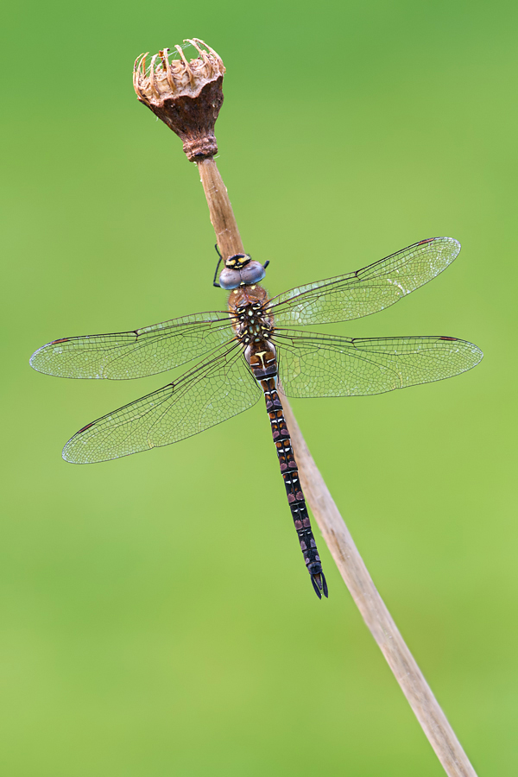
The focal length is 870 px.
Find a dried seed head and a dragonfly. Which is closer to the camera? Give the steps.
Dried seed head: pixel (184, 95), depth: about 13.8 cm
Dragonfly: pixel (262, 362), depth: about 17.1 cm
Depths: 13.8 < 17.1
Answer: dried seed head
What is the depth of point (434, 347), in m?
0.178
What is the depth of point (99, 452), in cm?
17.4
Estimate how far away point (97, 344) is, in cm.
17.8
